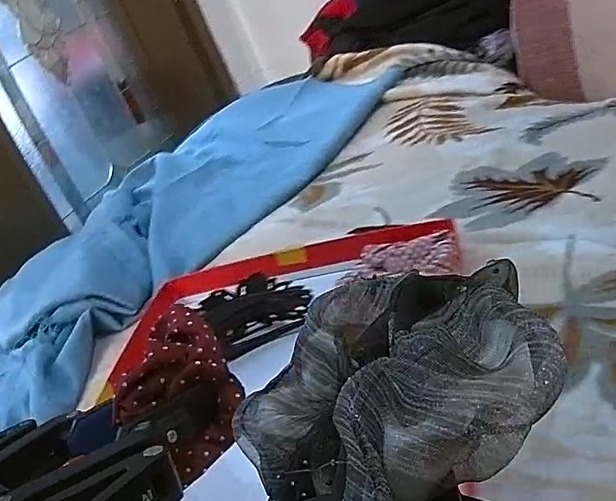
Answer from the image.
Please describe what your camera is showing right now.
A sheer grey scrunchie and other hair accessories are in and around a red-edged box on a bed with leaf-print bedding, with a blue cloth lying behind them.
Roughly how far is the grey sheer scrunchie seen at x=413, y=364 from point x=439, y=95 in the actual scene?
The grey sheer scrunchie seen at x=413, y=364 and point x=439, y=95 are 25.4 in apart.
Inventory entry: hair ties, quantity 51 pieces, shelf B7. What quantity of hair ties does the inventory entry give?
51 pieces
Depth estimate for the grey sheer scrunchie seen at x=413, y=364, please.
The grey sheer scrunchie seen at x=413, y=364 lies at roughly 3.8 in from the camera.
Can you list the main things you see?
Scrunchies, a red-edged box, blue cloth, a bed with leaf-print bedding, black gripper
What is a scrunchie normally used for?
Tying back hair
